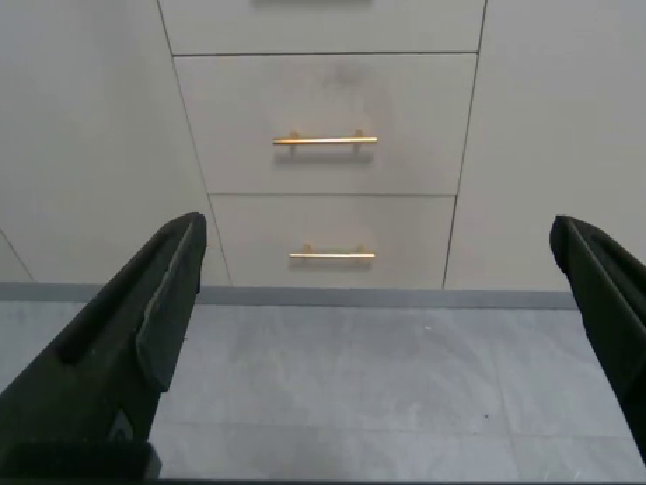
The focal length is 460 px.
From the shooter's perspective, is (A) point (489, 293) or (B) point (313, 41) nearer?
(B) point (313, 41)

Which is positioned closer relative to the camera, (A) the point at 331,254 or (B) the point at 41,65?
(B) the point at 41,65

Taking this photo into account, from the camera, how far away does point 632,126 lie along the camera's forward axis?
67.0 cm

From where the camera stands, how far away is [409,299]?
96.6 cm

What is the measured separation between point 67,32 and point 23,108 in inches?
6.32

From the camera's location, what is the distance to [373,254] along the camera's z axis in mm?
865

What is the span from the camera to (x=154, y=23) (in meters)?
0.602

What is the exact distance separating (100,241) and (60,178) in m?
0.150

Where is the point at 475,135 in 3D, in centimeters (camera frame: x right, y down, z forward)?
(23.5, -16.5, 69.1)

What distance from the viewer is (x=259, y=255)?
887mm

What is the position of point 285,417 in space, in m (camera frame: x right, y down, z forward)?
(-0.066, 0.309, 0.817)

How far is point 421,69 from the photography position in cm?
62.6

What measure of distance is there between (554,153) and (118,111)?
0.673 m

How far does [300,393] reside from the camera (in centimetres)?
84.2

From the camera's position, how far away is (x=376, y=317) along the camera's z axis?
3.097 ft

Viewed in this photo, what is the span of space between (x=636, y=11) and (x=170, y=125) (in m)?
0.659
